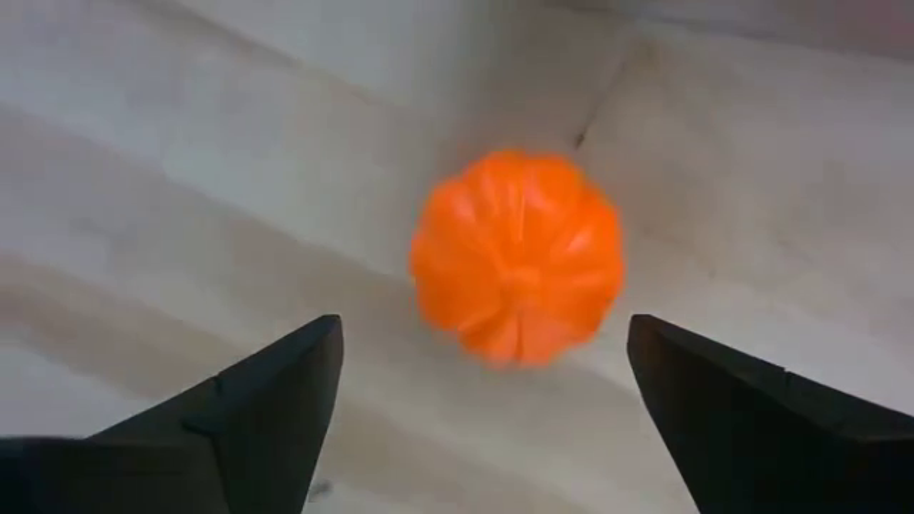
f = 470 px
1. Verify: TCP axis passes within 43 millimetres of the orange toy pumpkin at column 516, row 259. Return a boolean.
true
